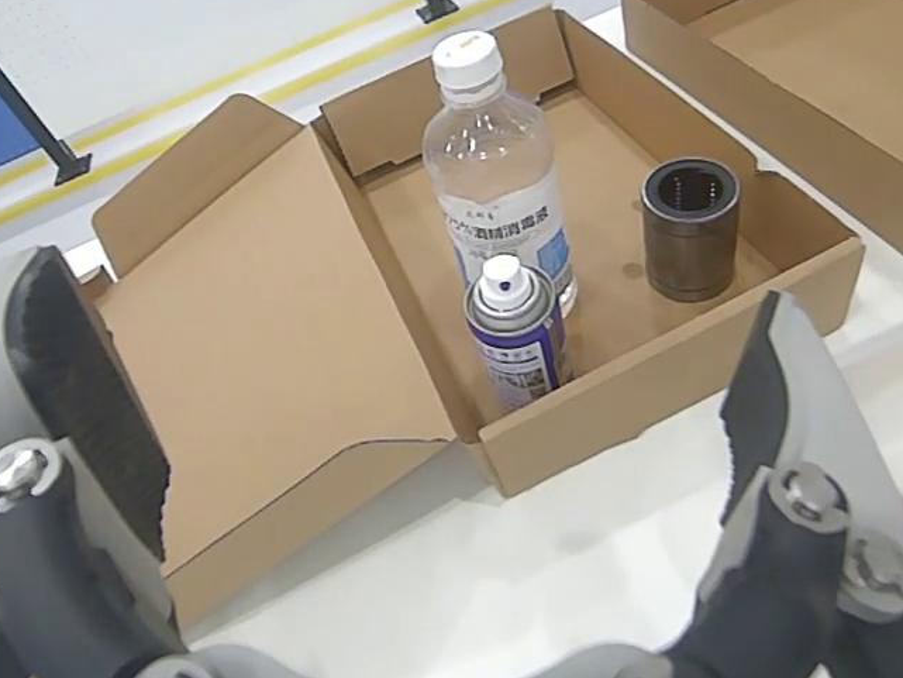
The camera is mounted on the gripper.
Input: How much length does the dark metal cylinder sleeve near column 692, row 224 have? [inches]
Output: 3.3
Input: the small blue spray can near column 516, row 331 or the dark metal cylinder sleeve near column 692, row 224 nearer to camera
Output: small blue spray can
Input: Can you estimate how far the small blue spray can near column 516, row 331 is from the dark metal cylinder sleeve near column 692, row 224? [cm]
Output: 12.0
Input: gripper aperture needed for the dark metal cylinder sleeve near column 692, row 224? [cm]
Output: 4.8
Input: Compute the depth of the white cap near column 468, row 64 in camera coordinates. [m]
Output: 0.298
